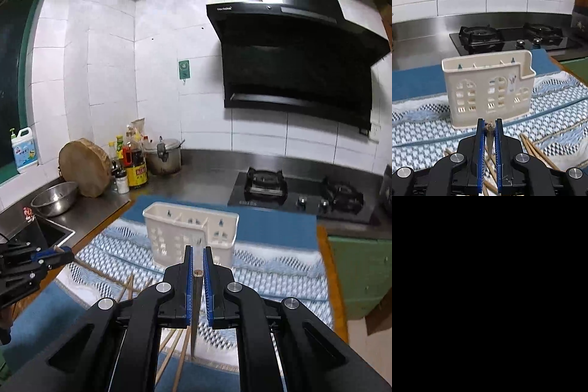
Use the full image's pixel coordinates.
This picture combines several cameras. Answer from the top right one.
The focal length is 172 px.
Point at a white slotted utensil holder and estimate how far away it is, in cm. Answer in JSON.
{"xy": [490, 87], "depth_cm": 33.6}
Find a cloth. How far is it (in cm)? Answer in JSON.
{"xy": [572, 111], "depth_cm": 41.6}
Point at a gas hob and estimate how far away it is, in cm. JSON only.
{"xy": [511, 38], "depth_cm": 100.4}
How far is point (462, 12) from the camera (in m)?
1.056
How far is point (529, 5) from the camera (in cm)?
119.9
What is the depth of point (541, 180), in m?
0.063
